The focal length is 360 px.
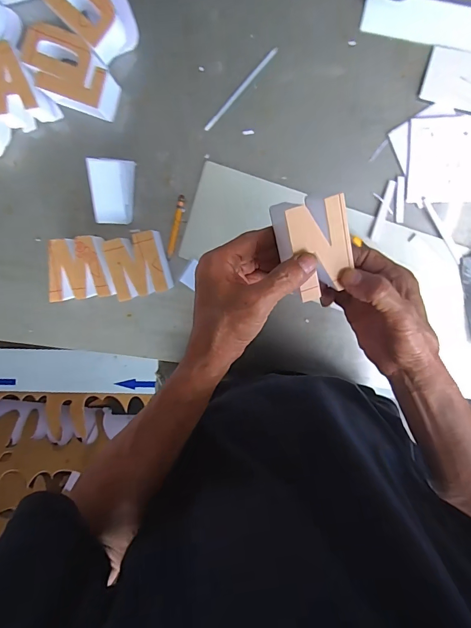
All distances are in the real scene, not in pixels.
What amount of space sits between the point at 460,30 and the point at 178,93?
14.80 inches

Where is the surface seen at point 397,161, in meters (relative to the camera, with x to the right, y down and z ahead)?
(0.220, -0.207, 0.492)

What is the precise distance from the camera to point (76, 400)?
1.300 metres

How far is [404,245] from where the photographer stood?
509mm

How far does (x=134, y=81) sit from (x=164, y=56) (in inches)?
2.03

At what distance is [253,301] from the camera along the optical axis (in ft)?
0.919

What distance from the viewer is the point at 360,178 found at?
50.1 centimetres

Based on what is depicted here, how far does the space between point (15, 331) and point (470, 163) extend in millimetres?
693

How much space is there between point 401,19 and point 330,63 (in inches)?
3.95

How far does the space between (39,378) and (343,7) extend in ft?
4.471

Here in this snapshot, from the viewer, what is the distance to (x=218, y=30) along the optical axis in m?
0.471

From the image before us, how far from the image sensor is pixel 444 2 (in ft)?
1.505

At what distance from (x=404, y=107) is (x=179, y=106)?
0.300 meters

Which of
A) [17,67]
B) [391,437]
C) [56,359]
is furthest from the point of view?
[56,359]

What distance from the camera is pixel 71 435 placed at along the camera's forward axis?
123.5 centimetres

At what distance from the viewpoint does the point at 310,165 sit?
500 millimetres

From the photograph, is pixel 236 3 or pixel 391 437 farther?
pixel 236 3

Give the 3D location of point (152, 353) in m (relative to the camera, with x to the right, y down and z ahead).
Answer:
(-0.123, 0.059, 0.538)

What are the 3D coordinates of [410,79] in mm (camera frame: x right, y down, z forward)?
(229, -306, 471)

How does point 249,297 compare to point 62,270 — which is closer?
point 249,297

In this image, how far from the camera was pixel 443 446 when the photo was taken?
344mm

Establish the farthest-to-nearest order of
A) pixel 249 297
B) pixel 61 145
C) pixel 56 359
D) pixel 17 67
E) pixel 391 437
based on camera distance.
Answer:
pixel 56 359
pixel 61 145
pixel 17 67
pixel 391 437
pixel 249 297

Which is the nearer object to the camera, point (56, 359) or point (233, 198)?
point (233, 198)
